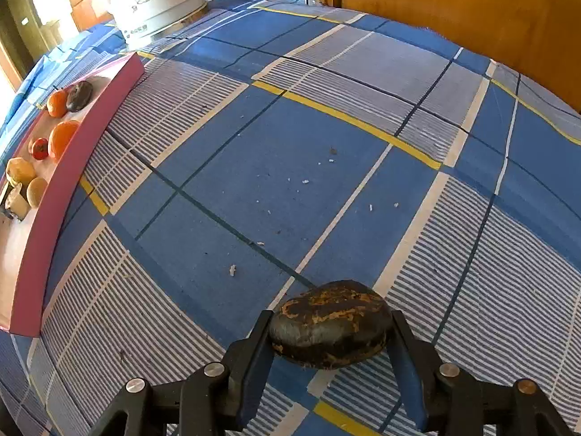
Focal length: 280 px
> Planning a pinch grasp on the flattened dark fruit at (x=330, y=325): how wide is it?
My estimate is 5 cm.
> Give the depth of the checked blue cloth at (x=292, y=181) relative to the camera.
Looks like 16 cm.
